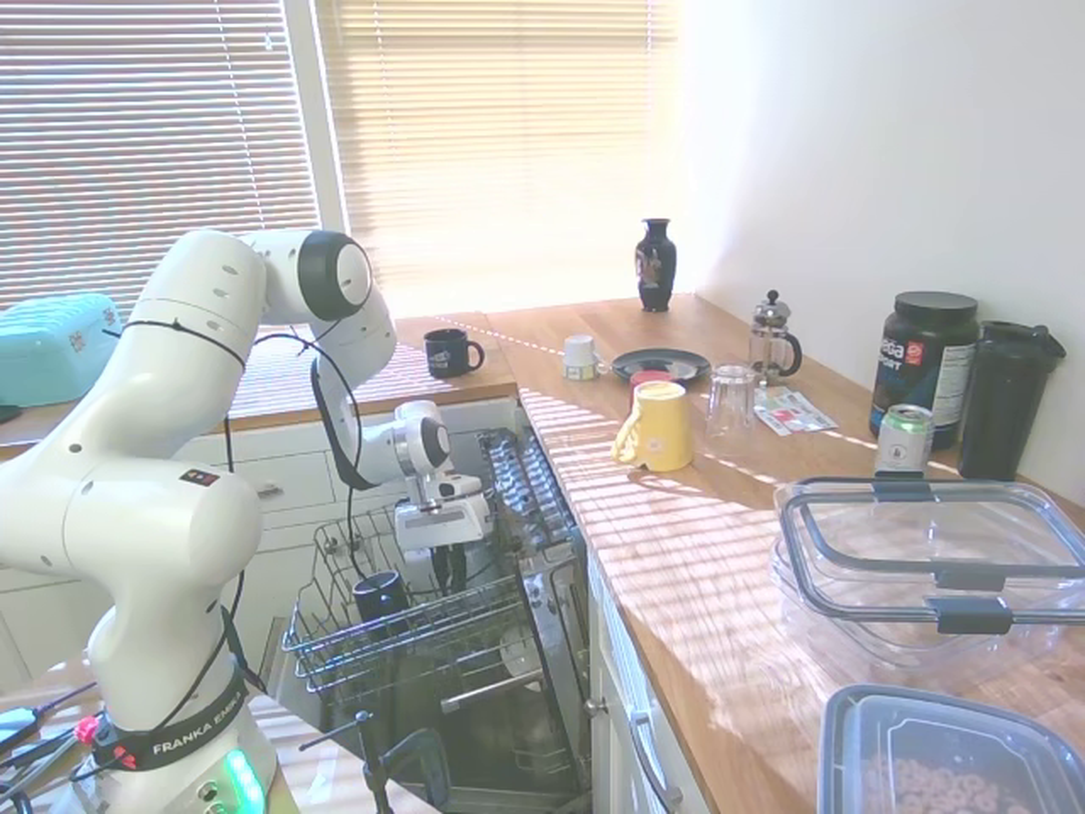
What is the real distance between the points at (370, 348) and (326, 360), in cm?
7.3
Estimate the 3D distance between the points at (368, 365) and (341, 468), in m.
0.22
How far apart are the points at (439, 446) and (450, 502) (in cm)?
11.0
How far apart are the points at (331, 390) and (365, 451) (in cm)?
13.8
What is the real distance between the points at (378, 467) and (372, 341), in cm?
24.5
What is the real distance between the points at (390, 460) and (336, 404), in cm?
13.3
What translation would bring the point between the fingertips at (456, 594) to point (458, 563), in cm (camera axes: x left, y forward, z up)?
-0.5, -1.2, 5.6
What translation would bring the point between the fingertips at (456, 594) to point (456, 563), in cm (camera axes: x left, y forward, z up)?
-0.2, -1.6, 5.7
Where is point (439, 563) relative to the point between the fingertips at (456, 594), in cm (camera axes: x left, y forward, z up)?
3.0, 0.3, 5.3
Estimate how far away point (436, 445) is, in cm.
106.8
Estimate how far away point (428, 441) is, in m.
1.06
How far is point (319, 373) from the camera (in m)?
0.95
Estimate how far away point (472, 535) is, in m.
1.12
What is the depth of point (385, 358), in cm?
92.8
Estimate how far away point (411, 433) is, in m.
1.06
